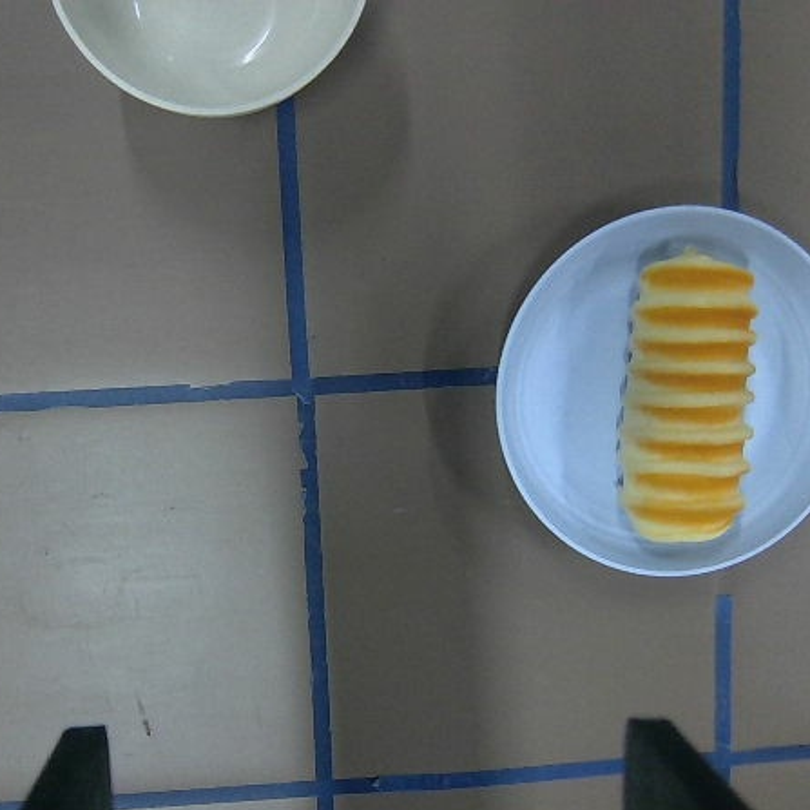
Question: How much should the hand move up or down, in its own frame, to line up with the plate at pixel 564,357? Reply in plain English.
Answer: The TCP, moving up or down in the gripper's own frame to center on the plate at pixel 564,357, needs to go 6.9 centimetres up.

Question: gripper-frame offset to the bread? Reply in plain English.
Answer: That's 19.5 centimetres to the right, 3.1 centimetres up and 29.3 centimetres forward.

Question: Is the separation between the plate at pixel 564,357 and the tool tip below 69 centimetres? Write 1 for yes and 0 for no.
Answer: 1

